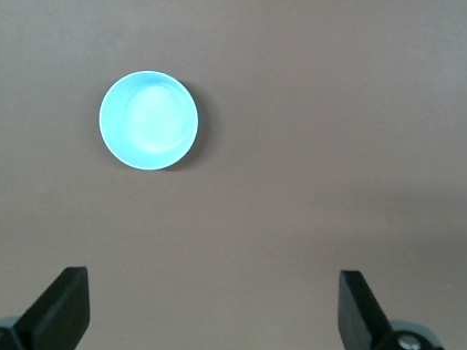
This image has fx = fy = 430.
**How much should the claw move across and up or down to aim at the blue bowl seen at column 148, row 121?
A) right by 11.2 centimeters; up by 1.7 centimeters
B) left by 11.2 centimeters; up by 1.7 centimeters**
B)

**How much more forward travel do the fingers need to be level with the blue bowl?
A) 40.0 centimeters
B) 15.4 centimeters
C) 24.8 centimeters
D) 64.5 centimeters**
A)

